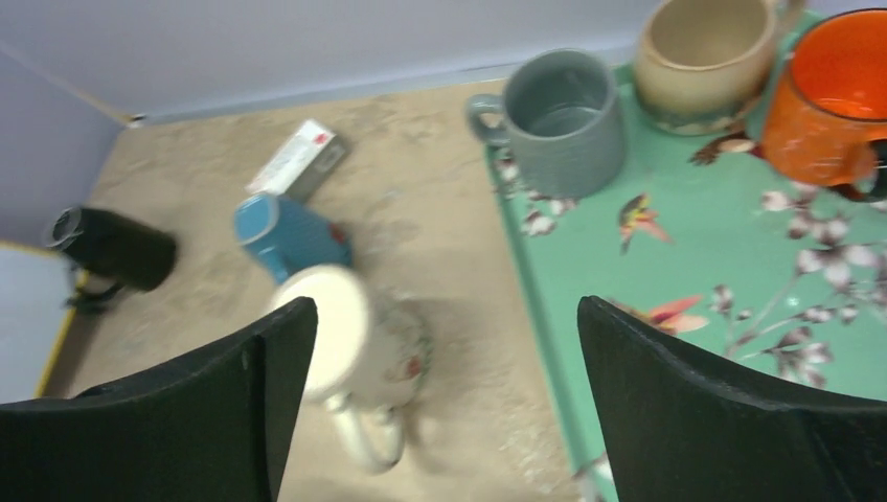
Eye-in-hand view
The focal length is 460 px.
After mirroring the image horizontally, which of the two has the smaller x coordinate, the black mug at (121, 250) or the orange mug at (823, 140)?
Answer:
The orange mug
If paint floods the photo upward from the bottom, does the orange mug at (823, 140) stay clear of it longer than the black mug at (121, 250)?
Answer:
Yes
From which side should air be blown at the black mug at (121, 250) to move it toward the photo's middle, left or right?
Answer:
Left
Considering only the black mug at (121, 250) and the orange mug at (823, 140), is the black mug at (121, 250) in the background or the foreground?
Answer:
The background
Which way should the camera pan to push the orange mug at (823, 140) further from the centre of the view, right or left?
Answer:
Left
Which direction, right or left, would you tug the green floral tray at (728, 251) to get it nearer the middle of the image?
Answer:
Left
